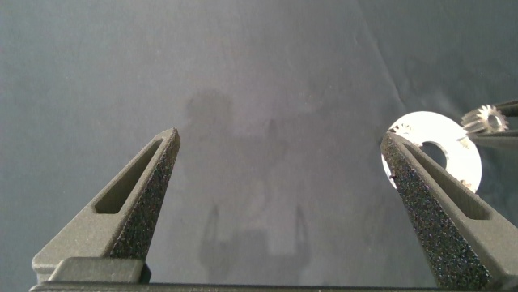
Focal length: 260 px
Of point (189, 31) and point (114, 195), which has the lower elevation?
point (189, 31)
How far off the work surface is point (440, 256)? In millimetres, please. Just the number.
257
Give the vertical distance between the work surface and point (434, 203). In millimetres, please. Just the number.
260
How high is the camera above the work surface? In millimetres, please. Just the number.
344
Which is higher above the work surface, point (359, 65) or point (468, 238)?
point (468, 238)
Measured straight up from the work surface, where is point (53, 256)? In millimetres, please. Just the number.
272
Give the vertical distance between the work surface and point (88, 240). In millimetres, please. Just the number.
270
